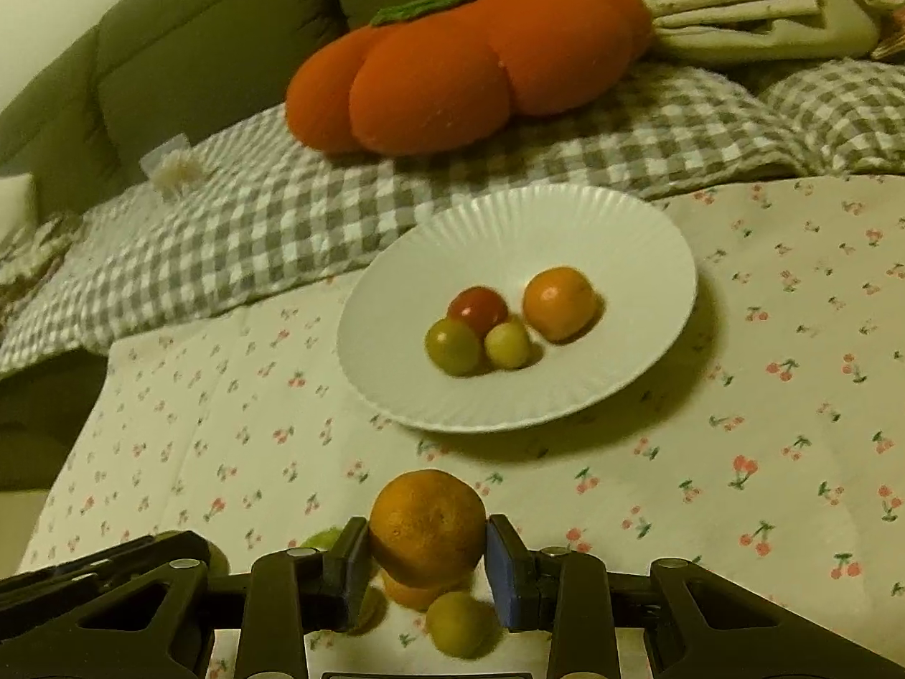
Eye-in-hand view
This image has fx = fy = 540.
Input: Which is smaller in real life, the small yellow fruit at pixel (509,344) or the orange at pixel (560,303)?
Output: the small yellow fruit
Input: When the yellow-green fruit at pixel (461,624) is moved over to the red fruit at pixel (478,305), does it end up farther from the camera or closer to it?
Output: farther
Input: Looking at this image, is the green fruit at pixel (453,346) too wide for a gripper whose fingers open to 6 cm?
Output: no
